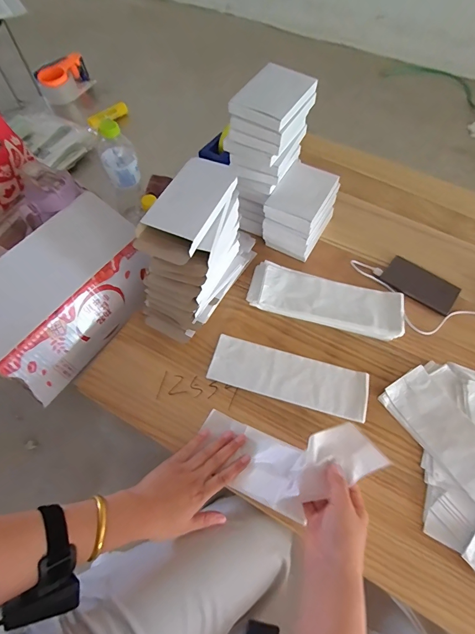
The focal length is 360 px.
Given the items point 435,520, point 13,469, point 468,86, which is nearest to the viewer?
point 435,520

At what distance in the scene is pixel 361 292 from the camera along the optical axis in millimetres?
645

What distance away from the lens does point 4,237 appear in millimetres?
818

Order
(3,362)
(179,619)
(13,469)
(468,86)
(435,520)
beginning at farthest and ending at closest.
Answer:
1. (468,86)
2. (13,469)
3. (3,362)
4. (435,520)
5. (179,619)

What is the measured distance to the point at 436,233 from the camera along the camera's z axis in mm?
726

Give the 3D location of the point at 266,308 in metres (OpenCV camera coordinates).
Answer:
(0.051, -0.015, 0.634)

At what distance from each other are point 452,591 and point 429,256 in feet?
1.72

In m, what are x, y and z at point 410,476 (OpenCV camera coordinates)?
(0.247, 0.227, 0.519)

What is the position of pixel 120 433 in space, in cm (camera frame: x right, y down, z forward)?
(-32.7, 32.4, 101.8)

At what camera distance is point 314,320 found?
0.63 metres

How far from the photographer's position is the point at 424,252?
27.40 inches

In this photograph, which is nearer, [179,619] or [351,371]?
[179,619]

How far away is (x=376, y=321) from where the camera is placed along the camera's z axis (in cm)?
62.1

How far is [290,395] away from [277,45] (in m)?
1.91

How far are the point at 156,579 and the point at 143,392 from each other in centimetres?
24.6

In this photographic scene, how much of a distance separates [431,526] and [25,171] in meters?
0.86

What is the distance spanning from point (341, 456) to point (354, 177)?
24.96 inches

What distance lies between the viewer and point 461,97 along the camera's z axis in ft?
6.04

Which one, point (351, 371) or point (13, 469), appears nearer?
point (351, 371)

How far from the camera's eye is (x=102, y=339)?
673 mm

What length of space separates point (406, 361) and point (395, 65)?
77.68 inches

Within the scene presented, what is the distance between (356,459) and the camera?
1.575ft

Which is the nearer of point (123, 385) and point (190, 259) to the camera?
point (190, 259)
